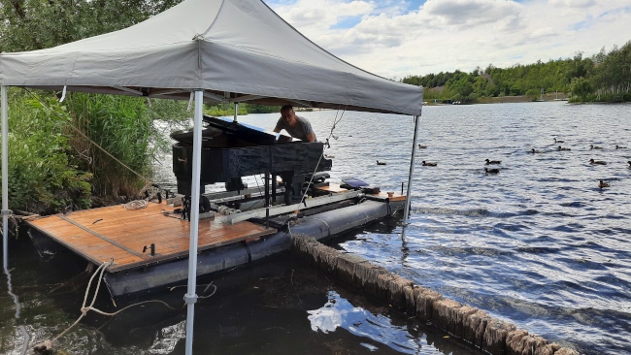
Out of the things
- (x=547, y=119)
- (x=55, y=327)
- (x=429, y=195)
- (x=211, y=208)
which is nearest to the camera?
(x=55, y=327)

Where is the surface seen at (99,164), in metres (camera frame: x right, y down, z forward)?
(-4.76, -0.29, 10.28)

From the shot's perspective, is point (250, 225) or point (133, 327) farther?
point (250, 225)

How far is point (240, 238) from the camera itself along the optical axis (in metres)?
6.89

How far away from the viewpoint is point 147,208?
8.69 metres

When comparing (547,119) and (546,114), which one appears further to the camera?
(546,114)

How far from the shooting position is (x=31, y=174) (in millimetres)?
8422

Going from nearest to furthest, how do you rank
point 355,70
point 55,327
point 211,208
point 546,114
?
point 55,327
point 355,70
point 211,208
point 546,114

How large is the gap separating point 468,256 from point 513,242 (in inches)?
61.2

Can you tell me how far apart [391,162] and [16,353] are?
70.5ft

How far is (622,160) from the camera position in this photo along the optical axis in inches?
859

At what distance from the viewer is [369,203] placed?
10.5 meters

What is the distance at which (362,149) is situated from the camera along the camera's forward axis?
106 feet

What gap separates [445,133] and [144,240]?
140 feet

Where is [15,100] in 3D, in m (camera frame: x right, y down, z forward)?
(-7.56, -1.94, 11.73)

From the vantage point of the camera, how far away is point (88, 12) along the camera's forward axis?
522 inches

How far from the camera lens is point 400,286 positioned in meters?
5.83

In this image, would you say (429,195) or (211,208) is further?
(429,195)

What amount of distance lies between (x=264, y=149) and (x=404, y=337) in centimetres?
355

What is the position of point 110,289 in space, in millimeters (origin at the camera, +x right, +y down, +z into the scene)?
(-2408, 1315, 5469)

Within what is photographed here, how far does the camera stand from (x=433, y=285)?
23.2 feet

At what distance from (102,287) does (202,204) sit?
89.8 inches

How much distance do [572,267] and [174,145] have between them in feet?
23.1
